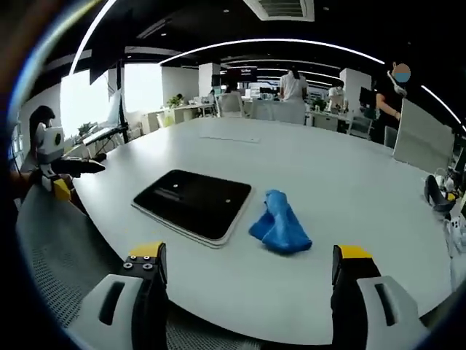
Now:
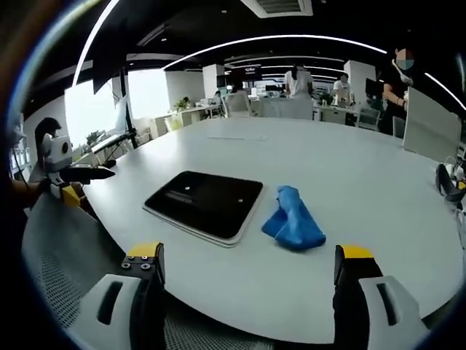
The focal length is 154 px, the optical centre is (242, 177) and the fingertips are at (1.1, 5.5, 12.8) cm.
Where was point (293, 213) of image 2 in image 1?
[280, 217]
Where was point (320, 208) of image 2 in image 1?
[308, 213]
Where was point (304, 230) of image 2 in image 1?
[291, 234]
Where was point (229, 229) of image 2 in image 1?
[217, 230]
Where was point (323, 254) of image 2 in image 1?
[310, 258]
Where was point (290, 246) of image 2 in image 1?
[278, 249]
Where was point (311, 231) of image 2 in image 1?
[297, 235]
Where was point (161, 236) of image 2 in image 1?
[150, 234]
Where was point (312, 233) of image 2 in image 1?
[299, 238]
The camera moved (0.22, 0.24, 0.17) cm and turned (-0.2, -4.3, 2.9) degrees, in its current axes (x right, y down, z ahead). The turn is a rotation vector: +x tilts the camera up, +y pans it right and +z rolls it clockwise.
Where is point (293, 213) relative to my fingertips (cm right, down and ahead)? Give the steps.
In image 1: (280, 217)
Lens distortion: small
With the camera's turn undone = (280, 217) rotated by (0.2, 4.3, -2.9) degrees = (294, 215)
Disparity in y = 215 - 213 = 2 px, too small to triangulate
Depth by eye: about 20.2 cm
Right of the camera: about 7.2 cm
Down from the camera: about 5.0 cm
Offset = (right, down, depth) - fingertips = (7.2, 5.0, 20.2) - (1.1, 5.5, 12.8) = (6.1, -0.5, 7.4) cm
Is that point where the fingertips would close? no
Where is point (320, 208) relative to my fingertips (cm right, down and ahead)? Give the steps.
In image 1: (308, 213)
Lens distortion: too large to triangulate
Depth by eye: about 24.3 cm
Right of the camera: about 13.9 cm
Down from the camera: about 5.6 cm
Offset = (right, down, depth) - fingertips = (13.9, 5.6, 24.3) - (1.1, 5.5, 12.8) = (12.8, 0.1, 11.5) cm
Is that point where the fingertips would close? no
